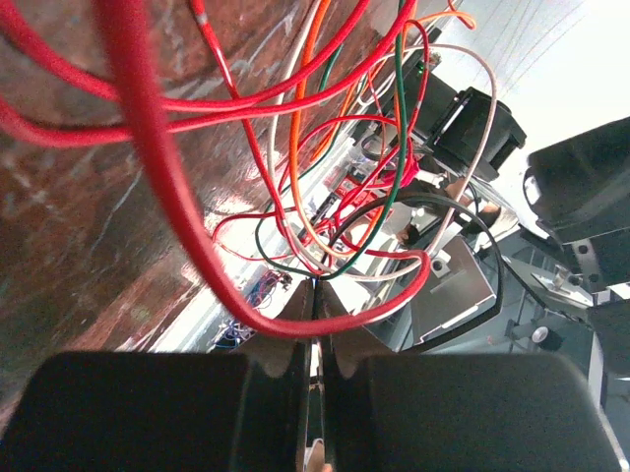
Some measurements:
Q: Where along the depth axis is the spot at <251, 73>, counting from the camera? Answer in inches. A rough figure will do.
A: 3 in.
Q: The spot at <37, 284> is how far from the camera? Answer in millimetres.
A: 62 mm.
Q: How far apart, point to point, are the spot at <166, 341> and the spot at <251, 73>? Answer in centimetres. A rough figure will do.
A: 19 cm.
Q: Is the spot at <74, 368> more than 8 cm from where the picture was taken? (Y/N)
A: N.
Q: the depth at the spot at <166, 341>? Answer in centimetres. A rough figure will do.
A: 23 cm.
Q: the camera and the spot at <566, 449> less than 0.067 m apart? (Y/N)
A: Y.
